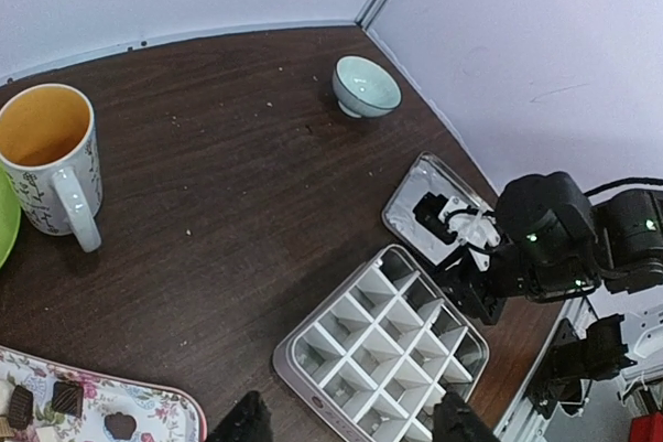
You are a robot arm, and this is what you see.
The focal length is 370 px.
If this photo were rotated 180 degrees, which side would the mug be on, right or left?
Answer:
Right
The mug would end up on which side, left or right, if the picture were turned through 360°?
Answer:
Left
